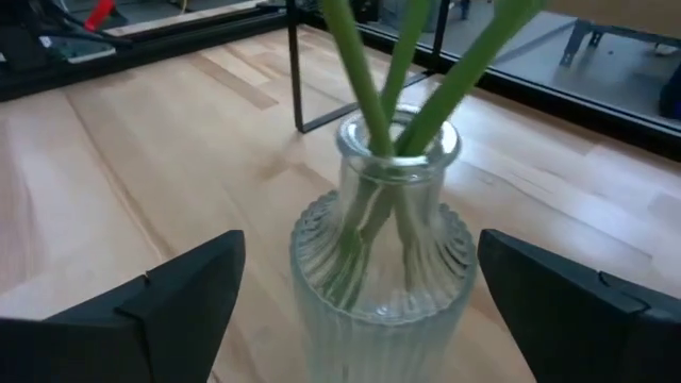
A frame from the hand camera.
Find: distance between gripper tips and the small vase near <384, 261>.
About 19 mm.
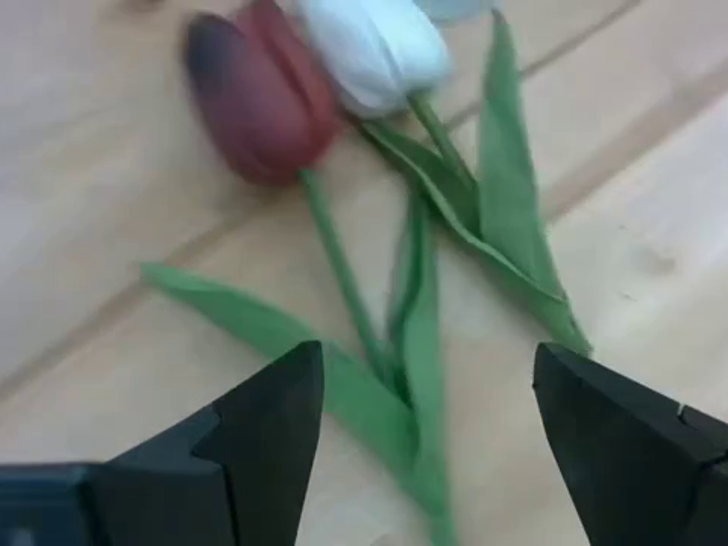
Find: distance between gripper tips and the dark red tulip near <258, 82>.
About 83 mm.
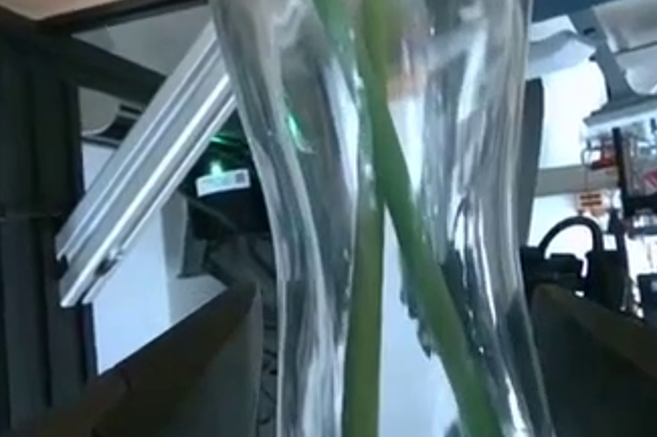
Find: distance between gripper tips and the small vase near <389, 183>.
About 23 mm.
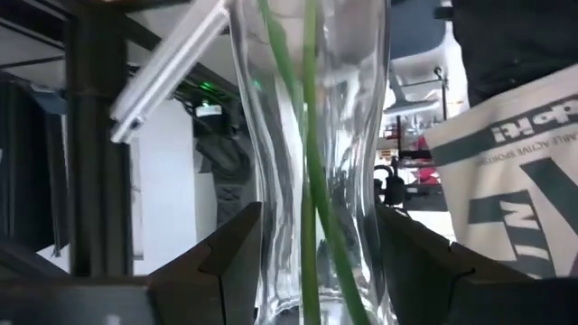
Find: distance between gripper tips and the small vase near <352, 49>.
About 59 mm.
